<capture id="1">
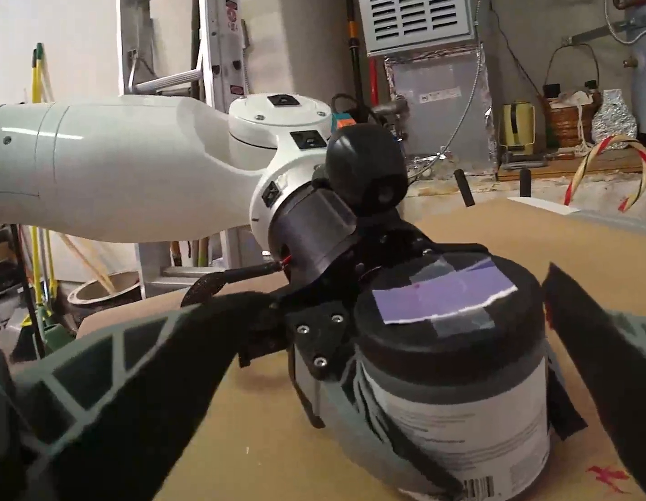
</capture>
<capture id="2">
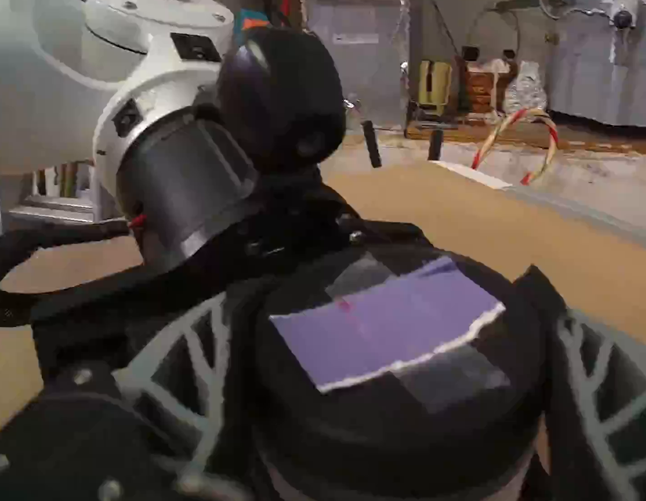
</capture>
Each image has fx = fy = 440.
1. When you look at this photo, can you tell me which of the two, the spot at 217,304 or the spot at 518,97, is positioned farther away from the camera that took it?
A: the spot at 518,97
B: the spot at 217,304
A
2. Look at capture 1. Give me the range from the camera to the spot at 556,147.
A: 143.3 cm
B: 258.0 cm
A
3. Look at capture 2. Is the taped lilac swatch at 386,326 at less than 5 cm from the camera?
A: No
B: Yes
A
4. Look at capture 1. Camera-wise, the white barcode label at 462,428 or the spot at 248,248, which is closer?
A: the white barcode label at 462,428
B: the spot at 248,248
A
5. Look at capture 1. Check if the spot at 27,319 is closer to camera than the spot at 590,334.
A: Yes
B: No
B
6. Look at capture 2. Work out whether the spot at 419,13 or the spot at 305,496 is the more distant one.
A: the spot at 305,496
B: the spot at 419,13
B
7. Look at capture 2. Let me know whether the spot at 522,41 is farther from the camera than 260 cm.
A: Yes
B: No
B
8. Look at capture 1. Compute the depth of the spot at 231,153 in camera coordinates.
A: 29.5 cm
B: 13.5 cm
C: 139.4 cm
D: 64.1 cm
A
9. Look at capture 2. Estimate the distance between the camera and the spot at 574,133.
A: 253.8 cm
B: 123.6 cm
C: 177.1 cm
B
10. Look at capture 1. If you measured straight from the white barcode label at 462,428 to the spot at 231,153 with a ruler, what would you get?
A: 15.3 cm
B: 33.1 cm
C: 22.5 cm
C
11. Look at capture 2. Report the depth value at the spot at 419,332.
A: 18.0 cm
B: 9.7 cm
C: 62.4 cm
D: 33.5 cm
B
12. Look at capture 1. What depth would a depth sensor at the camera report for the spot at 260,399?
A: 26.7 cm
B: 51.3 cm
A
